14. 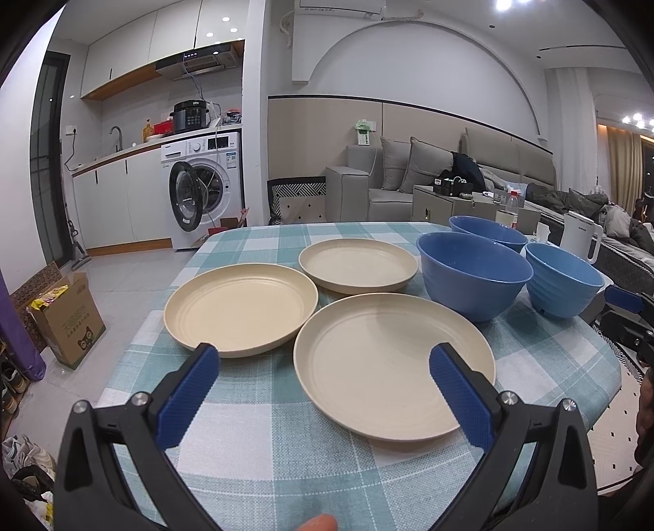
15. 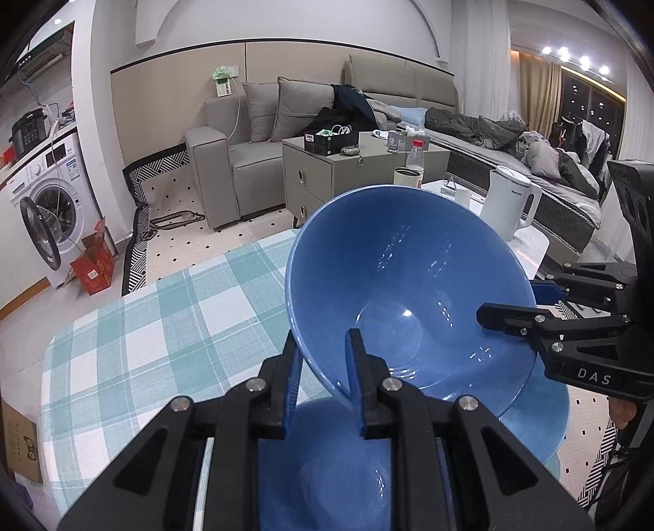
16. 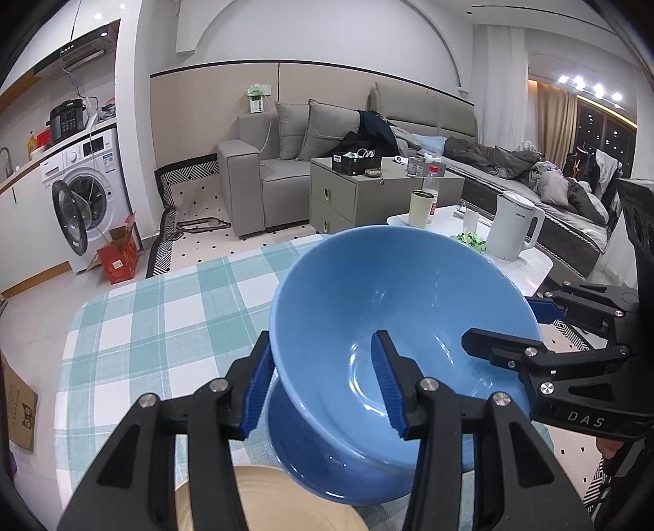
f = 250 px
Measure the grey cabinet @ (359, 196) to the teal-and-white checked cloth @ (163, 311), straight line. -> ~766 millimetres
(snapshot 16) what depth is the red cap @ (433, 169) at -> That's 816 millimetres.
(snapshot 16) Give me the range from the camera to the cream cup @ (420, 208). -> The depth is 818 millimetres.
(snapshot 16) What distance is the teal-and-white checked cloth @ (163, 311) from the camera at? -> 386 millimetres from the camera.
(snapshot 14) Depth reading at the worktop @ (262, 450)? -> The camera is 152 millimetres from the worktop @ (262, 450).
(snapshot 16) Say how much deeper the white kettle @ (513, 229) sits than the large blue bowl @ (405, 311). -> The gap is 488 millimetres.
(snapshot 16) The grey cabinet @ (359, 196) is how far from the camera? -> About 913 millimetres.
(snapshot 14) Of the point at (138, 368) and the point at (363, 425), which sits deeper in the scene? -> The point at (138, 368) is the farther one.
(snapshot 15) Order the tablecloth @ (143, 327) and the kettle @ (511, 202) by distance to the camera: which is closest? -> Pretty sure it's the tablecloth.
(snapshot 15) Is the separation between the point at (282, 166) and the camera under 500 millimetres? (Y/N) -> N
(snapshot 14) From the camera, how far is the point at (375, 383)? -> Looks like 211 millimetres.
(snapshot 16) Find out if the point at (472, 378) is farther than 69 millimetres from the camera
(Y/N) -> Y
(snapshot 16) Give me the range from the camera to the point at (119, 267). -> Looks like 1051 millimetres.
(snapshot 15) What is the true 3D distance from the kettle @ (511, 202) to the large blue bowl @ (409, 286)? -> Approximately 694 millimetres.
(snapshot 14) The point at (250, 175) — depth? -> That's 1624 millimetres.
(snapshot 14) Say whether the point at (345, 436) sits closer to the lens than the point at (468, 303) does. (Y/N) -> Y
